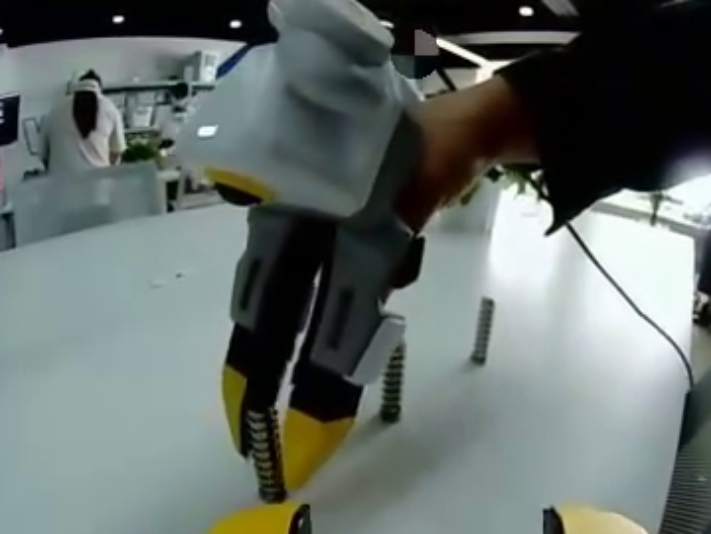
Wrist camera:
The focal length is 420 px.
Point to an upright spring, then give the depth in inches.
(265, 455), 7 inches
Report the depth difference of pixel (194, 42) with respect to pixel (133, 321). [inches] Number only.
140
